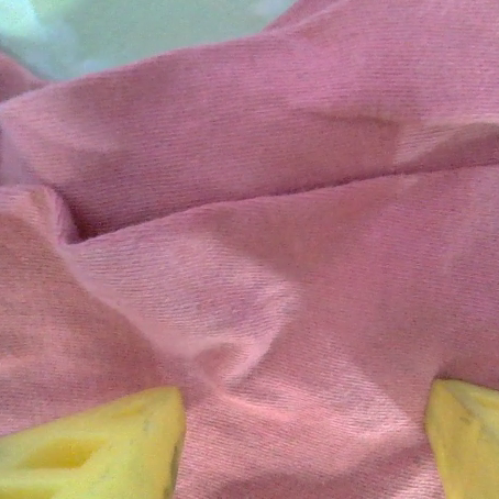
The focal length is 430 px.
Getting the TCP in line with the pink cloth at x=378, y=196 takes 1 cm right and 4 cm up.
